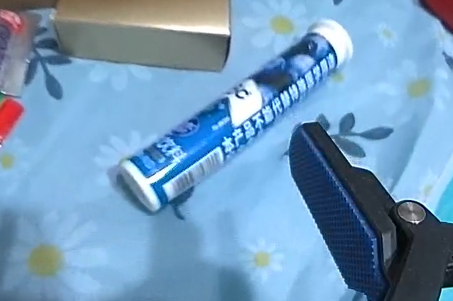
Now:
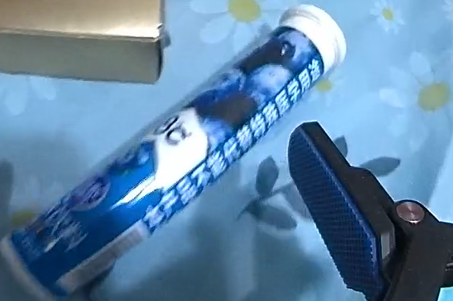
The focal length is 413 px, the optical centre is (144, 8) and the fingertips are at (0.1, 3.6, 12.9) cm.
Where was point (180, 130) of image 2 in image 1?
[244, 90]
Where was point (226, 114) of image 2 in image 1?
[273, 82]
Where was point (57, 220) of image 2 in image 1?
[165, 144]
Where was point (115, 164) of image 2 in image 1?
[202, 112]
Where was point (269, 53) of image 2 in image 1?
[300, 48]
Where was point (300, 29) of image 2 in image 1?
[321, 34]
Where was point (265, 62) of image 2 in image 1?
[297, 53]
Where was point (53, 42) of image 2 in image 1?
[156, 34]
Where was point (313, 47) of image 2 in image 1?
[330, 46]
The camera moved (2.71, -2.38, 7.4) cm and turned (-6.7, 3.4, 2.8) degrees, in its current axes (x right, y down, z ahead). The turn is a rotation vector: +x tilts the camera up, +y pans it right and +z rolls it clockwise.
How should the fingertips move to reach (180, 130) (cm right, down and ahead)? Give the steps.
In image 1: (244, 90)
Lens distortion: small
Without the rotation = (244, 90) rotated by (6.7, -3.4, -2.8) degrees = (220, 36)
Disparity in y = 36 - 130 = -94 px
Pixels from centre = 36 - 8 = 28 px
Depth = (focal length × move down - pixels from centre × move ahead) / disparity = (413 × (-2.38) - 28 × 7.4) / (-94) = (-982.94 - 207.2) / (-94) = -1190.14 / (-94) = 12.7 cm
Right of the camera = (x - centre x) × depth / focal length = (180 - 144) × 12.7 / 413 = 1.1 cm
Down from the camera = (y - centre y) × depth / focal length = (130 - 8) × 12.7 / 413 = 3.8 cm
From the fingertips = (right, down, depth) - fingertips = (1.1, 3.8, 12.7) - (0.1, 3.6, 12.9) = (1.0, 0.2, -0.2) cm
Between the fingers? yes
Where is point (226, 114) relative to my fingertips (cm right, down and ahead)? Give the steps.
In image 1: (273, 82)
Lens distortion: small
Without the rotation = (273, 82) rotated by (6.7, -3.4, -2.8) degrees = (247, 27)
Disparity in y = 27 - 114 = -87 px
Pixels from centre = 27 - 8 = 19 px
Depth = (focal length × move down - pixels from centre × move ahead) / disparity = (413 × (-2.38) - 19 × 7.4) / (-87) = (-982.94 - 140.6) / (-87) = -1123.54 / (-87) = 12.9 cm
Right of the camera = (x - centre x) × depth / focal length = (226 - 144) × 12.9 / 413 = 2.6 cm
Down from the camera = (y - centre y) × depth / focal length = (114 - 8) × 12.9 / 413 = 3.3 cm
From the fingertips = (right, down, depth) - fingertips = (2.6, 3.3, 12.9) - (0.1, 3.6, 12.9) = (2.5, -0.3, 0.0) cm
Between the fingers? maybe
